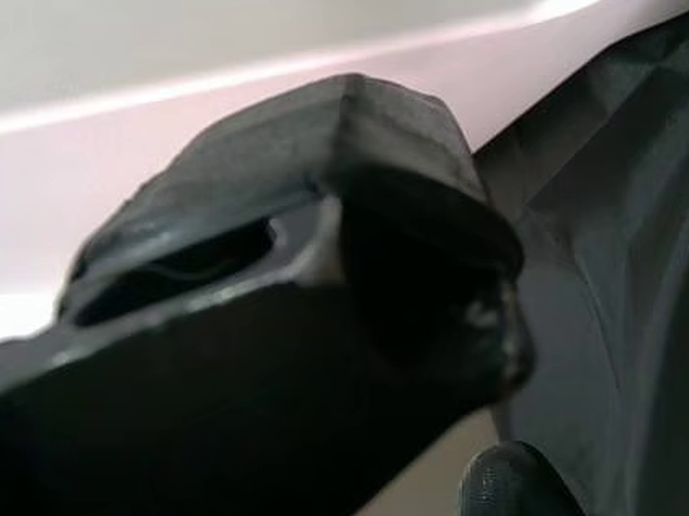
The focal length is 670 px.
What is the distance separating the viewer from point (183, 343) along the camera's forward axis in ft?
0.184

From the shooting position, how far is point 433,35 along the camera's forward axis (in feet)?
0.490

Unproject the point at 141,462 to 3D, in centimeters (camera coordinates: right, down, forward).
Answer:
(-1.7, 1.7, 5.9)

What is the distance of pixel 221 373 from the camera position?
57 millimetres

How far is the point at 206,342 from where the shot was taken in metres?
0.056

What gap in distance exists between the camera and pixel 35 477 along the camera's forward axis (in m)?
0.058

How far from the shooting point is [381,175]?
61 millimetres

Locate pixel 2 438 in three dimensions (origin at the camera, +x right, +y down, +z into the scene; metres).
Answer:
(-0.027, 0.014, 0.055)

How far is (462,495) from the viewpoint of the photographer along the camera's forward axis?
104mm

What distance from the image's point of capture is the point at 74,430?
58 mm

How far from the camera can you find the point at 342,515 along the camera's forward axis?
6.3 cm
